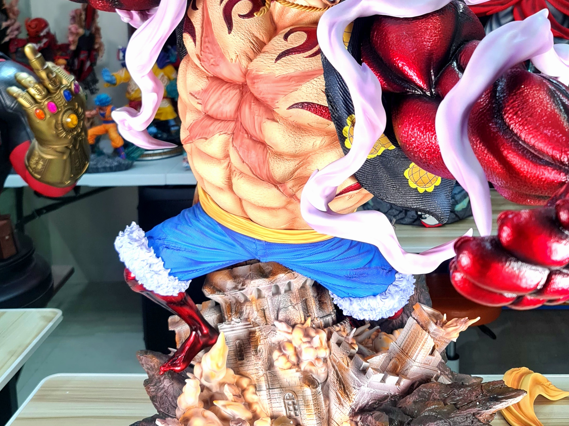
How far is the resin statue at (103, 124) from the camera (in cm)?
291.6
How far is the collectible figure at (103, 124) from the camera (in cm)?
291.6
